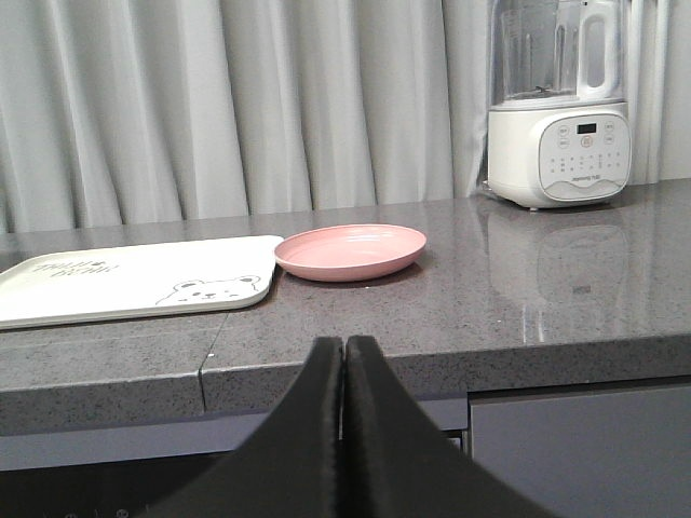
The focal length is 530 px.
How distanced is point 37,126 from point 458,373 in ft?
3.114

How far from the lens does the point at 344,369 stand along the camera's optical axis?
100 mm

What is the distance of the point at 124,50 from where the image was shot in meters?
0.986

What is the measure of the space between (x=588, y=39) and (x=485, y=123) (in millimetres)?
229

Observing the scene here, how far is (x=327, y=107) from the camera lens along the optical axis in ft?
3.393

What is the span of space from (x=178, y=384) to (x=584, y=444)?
36.0cm

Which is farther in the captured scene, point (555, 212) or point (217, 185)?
point (217, 185)

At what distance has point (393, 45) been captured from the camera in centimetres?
100.6

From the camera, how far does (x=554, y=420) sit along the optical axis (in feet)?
1.567

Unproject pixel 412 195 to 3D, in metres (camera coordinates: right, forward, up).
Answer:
(0.135, 1.072, 0.094)

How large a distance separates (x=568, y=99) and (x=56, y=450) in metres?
0.827

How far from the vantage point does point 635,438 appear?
48.4cm

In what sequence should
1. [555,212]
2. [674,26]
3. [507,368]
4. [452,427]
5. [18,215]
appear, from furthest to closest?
[18,215]
[674,26]
[555,212]
[452,427]
[507,368]

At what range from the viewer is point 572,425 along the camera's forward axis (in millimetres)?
479

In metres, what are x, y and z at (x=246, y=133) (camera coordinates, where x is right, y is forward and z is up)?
(-0.192, 1.038, 0.212)

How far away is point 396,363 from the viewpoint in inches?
17.68

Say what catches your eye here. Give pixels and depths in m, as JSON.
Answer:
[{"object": "plate", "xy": [351, 251], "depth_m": 0.729}, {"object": "white blender appliance", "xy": [556, 120], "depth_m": 0.823}, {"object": "tray", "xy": [120, 278], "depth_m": 0.698}]

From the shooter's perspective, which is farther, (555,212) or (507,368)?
(555,212)
